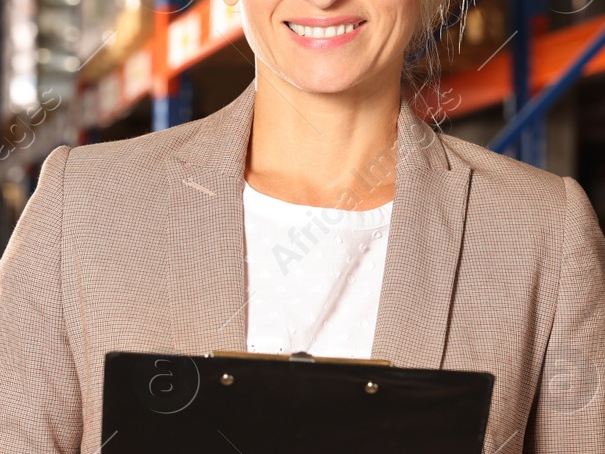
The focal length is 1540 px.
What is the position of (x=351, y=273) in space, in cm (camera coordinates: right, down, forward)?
(5, 5, 163)

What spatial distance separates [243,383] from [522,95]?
14.1 ft

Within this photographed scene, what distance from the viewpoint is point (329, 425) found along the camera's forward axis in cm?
130

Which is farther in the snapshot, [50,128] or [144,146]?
[50,128]

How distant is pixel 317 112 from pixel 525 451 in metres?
0.43

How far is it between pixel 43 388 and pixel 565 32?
3.98 metres

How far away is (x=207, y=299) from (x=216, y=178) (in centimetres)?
14

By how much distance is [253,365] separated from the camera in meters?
1.28

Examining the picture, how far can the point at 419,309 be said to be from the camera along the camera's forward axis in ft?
5.12

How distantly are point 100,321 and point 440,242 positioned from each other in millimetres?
358

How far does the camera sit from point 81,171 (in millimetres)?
1641

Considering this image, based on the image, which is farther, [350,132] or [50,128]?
[50,128]

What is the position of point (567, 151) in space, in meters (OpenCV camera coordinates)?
(1.03, -0.29, 5.93)

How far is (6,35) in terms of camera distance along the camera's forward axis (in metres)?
11.0

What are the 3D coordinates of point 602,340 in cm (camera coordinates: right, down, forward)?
(32, 12, 163)

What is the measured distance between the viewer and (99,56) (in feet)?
21.5

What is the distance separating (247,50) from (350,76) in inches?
136

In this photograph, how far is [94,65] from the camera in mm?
6791

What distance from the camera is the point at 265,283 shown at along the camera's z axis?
163cm

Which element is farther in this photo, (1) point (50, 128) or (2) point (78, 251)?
(1) point (50, 128)

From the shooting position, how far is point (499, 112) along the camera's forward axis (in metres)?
7.71
